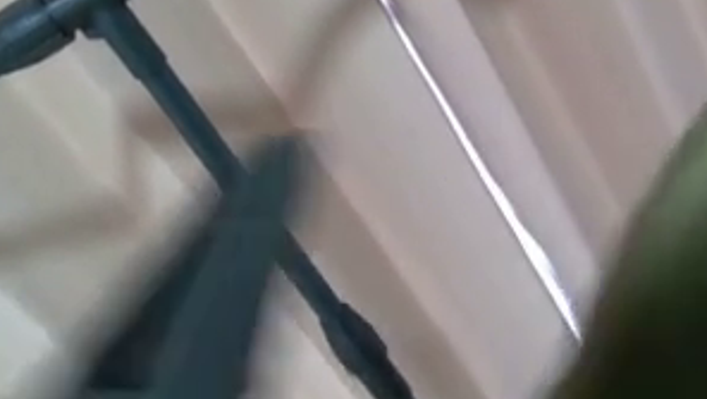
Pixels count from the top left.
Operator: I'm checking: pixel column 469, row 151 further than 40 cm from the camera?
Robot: yes
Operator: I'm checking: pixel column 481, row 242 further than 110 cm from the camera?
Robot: no
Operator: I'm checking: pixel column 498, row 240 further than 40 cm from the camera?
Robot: yes
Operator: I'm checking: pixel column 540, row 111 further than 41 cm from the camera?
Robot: yes
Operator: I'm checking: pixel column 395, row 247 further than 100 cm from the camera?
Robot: no
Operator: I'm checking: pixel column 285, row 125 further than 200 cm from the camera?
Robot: no
